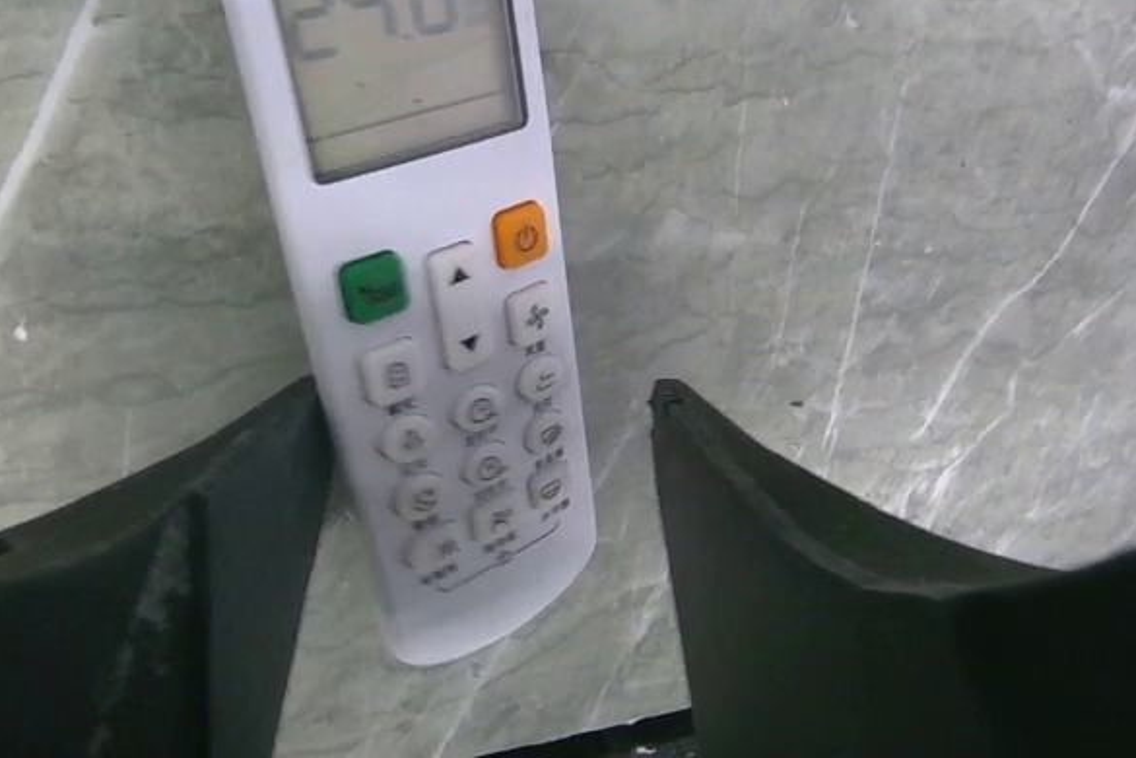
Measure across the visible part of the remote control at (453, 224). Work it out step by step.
Real size ≈ 4.3 cm
Edges: (285, 249), (556, 210)
Size in pixels = √((556 − 285)² + (249 − 210)²) = 274 px
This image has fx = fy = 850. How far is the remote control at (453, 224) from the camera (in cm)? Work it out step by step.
Distance from the camera = focal length × real size / size in pixels = 850 × 4.3 / 274 = 13.3 cm
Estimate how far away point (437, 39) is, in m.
0.12
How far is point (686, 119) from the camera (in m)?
0.17
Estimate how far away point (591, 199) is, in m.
0.16
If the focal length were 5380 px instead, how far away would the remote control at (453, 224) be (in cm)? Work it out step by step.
Distance from the camera = focal length × real size / size in pixels = 5380 × 4.3 / 274 = 84.4 cm
